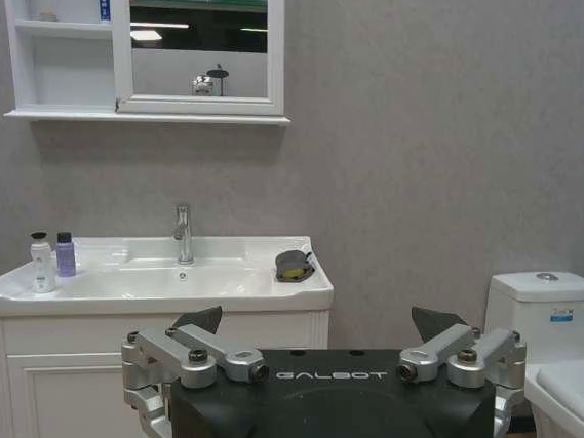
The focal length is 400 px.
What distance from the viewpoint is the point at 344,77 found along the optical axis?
1307 mm

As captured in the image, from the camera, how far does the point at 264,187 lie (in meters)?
1.343

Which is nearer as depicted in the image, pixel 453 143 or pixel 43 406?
pixel 43 406

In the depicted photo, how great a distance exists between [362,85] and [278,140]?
1.079ft

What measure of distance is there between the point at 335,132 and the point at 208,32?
49.2cm

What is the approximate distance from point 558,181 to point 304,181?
92.8cm

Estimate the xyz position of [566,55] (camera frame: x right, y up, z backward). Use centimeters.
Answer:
(94.1, 56.1, -135.7)

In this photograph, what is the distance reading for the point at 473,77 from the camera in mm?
1343

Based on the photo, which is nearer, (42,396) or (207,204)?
(42,396)

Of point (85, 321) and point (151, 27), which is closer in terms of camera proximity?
point (85, 321)

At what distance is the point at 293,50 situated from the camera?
1278 mm

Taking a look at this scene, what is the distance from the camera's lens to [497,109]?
1.368m

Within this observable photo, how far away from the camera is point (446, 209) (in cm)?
141.4

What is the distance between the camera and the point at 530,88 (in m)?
1.366

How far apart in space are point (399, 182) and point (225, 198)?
0.597 m

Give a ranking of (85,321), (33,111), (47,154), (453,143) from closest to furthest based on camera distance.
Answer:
(85,321) < (33,111) < (47,154) < (453,143)

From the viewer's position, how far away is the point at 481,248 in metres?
1.449

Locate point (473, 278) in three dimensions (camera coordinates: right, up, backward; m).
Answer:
(0.672, -0.220, -1.467)

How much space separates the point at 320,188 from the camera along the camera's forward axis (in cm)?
136.2

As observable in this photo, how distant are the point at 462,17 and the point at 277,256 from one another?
0.987 meters

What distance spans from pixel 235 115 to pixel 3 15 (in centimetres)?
73.8

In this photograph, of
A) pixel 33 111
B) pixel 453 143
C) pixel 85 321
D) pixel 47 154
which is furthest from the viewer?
pixel 453 143

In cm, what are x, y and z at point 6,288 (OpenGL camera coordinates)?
(-65.9, -16.1, -92.9)
